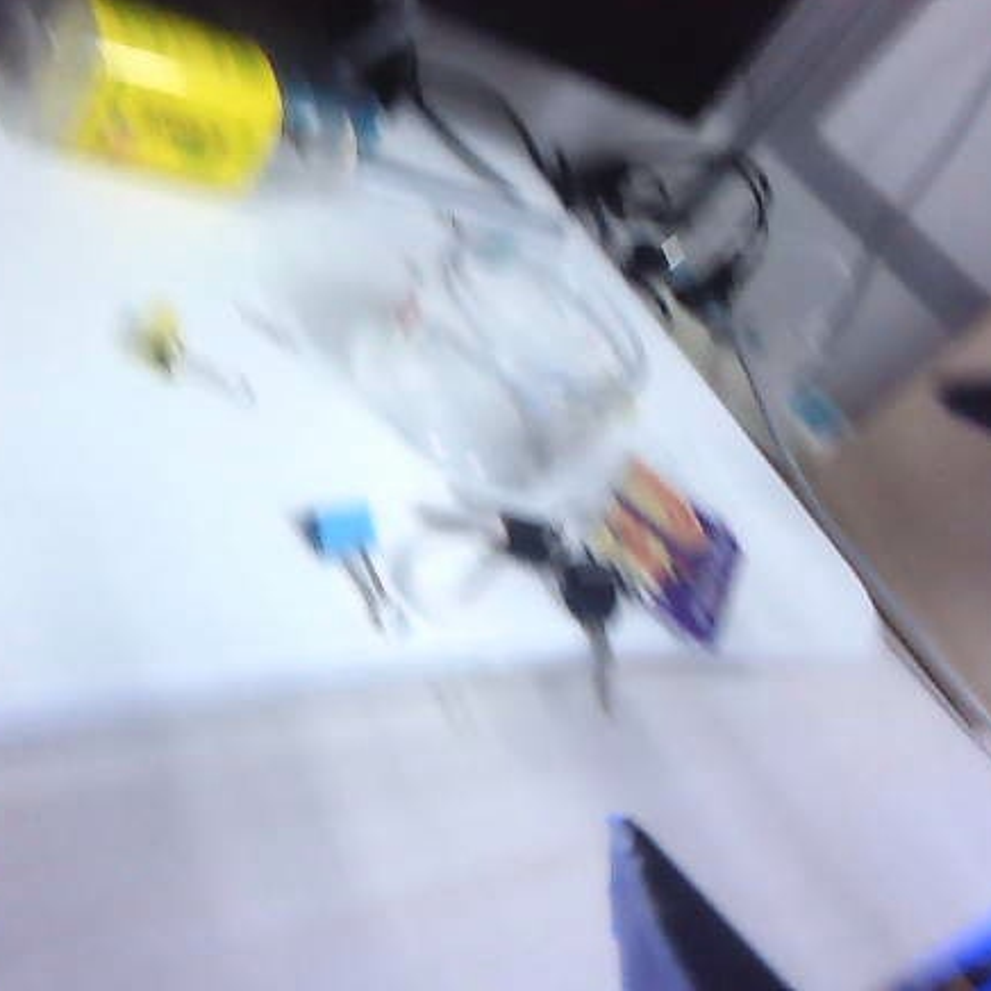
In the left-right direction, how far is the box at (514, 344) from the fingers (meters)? 0.056 m to the right
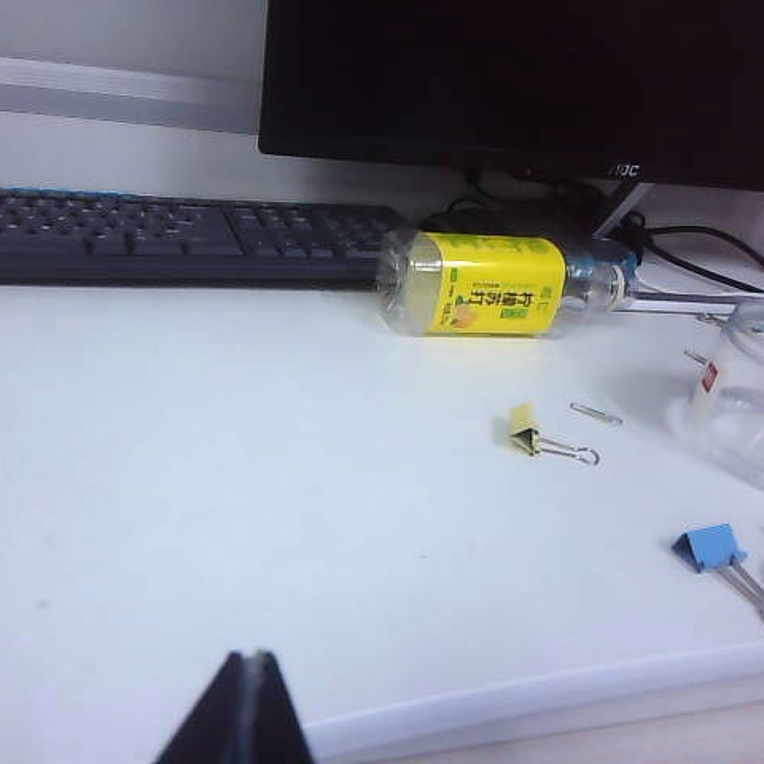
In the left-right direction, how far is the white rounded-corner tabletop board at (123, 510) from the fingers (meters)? 0.071 m to the left
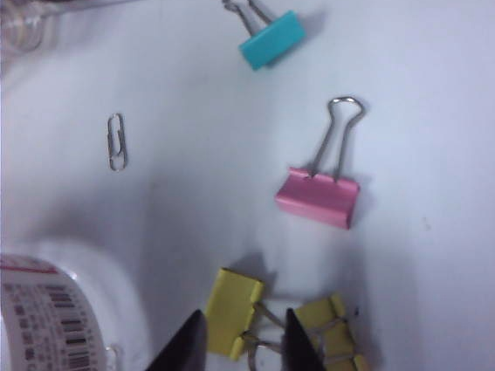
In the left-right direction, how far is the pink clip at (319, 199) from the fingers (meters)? 0.020 m to the right
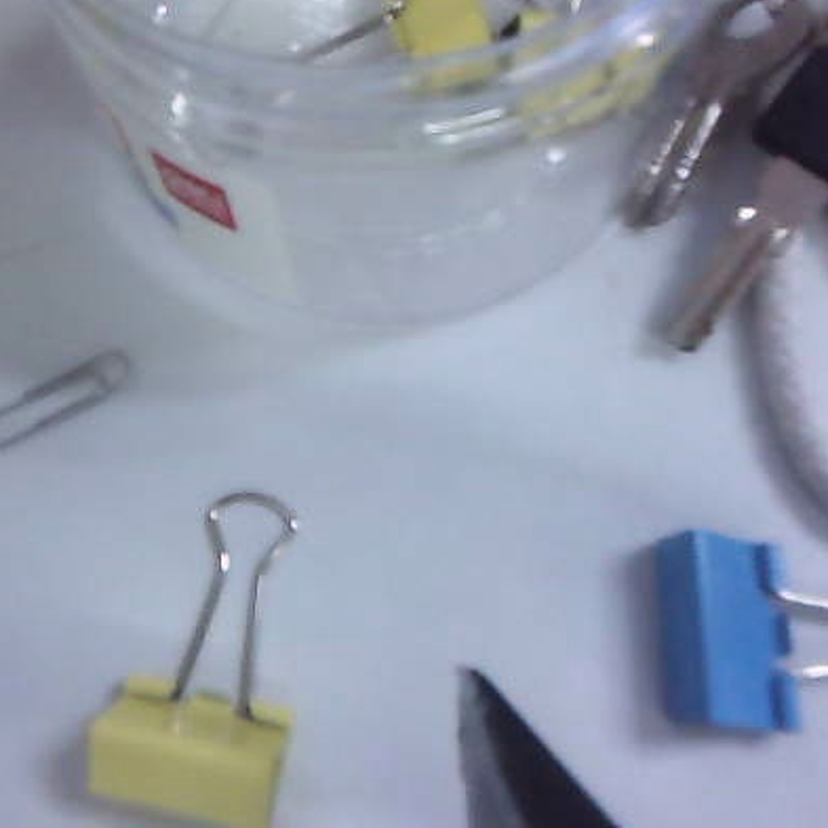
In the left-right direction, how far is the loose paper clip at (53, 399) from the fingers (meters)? 0.031 m to the left
